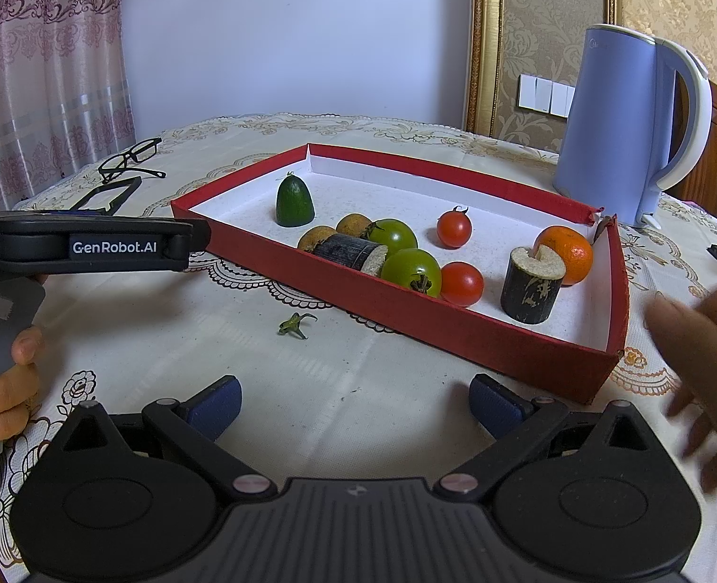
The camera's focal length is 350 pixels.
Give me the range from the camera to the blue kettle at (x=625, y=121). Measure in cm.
26.4cm
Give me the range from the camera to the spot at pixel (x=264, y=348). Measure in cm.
17.6cm
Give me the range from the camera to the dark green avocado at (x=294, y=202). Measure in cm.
26.5cm
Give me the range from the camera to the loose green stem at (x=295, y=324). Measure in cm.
18.9cm
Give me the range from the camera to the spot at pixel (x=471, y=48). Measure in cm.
68.4cm
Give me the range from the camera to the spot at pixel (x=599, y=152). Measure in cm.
30.3cm
